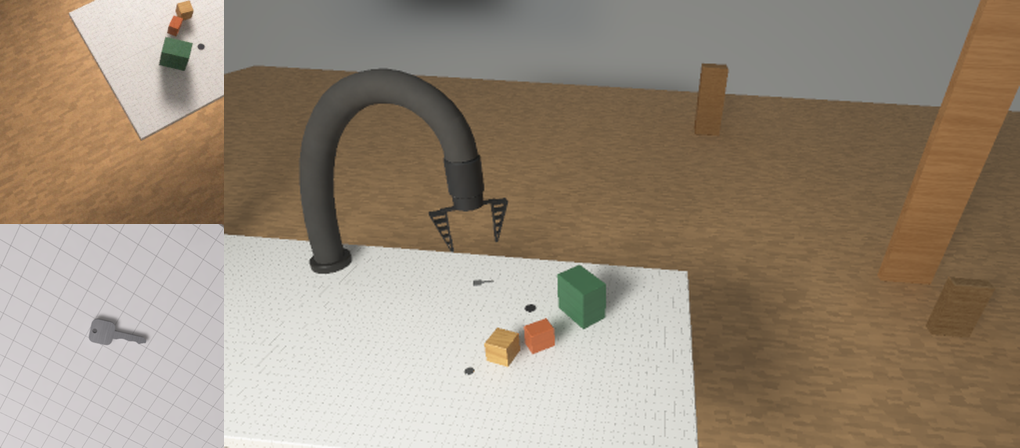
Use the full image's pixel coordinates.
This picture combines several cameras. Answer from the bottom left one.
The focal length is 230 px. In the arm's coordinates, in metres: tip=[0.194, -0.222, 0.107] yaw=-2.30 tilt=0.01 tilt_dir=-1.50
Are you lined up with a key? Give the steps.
Key: pixel (110, 333)
Where the gripper would land: (105, 354)
Gap right in the image ≈ 0.004 m
Gap up in the image ≈ 0.020 m
Image right, in the arm's axes = (cos(yaw), sin(yaw)) = (cos(-2.30), sin(-2.30)) = (-0.666, -0.746)
Image up, in the arm's axes = (-sin(yaw), cos(yaw)) = (0.746, -0.666)
Move = gap right × image right + gap up × image up = 0.004 × (-0.666, -0.746) + 0.020 × (0.746, -0.666) = (0.012, -0.016) m
Goal = tip + move = (0.194, -0.222) + (0.012, -0.016) = (0.206, -0.238) m
Length of the move = √(0.012² + (-0.016)²) = 0.02000 m
Lined up (within 0.02 m)? 0.02000 ≥ 0.02, so no
